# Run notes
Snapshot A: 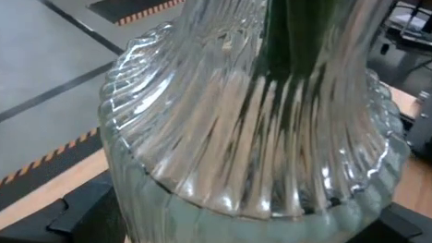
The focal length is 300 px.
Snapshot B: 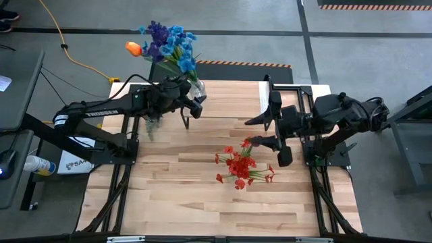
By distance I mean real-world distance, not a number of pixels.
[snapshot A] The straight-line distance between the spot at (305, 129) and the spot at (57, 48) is 98.9 inches.
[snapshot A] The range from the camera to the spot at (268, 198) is 2.4 inches.
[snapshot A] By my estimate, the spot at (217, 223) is 2.4 inches from the camera.
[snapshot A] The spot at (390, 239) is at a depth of 2.6 inches.
